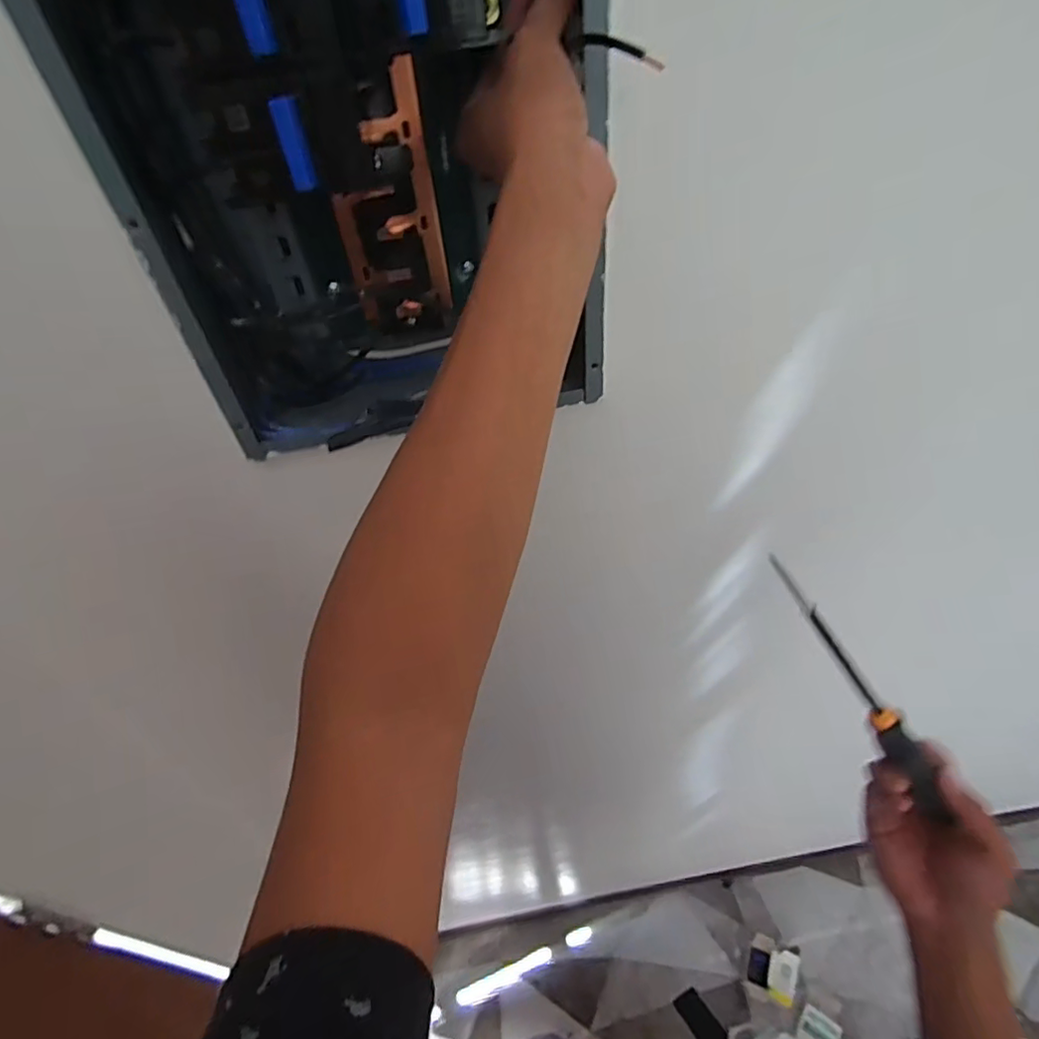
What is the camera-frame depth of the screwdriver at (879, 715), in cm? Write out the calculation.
Edges: (772, 554), (950, 823)
Actual span across the line of sight ≈ 22.2 cm
Apparent span = √((950 − 772)² + (823 − 554)²) = 323 px
Focal length ≈ 570 px
Distance = focal length × actual span ÷ apparent span = 570 × 22.2 ÷ 323 = 39.2 cm
